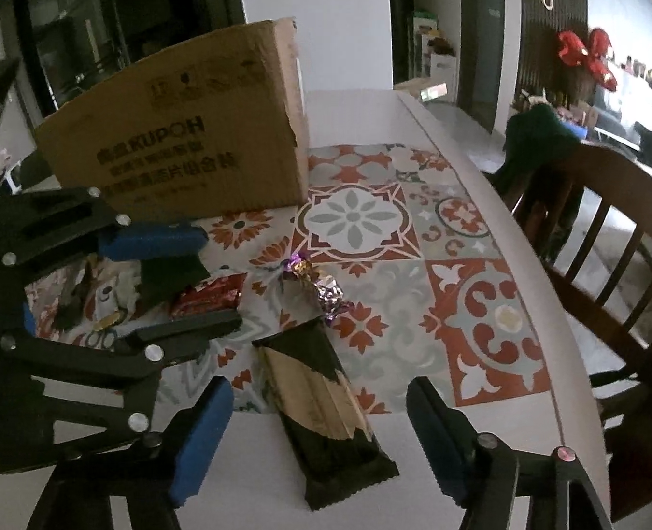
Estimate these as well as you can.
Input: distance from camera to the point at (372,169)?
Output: 11.0 inches.
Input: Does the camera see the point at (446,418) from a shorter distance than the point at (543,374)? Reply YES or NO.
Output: YES.
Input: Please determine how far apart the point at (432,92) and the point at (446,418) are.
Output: 76.4 inches.
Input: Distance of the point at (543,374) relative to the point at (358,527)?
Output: 4.9 inches.
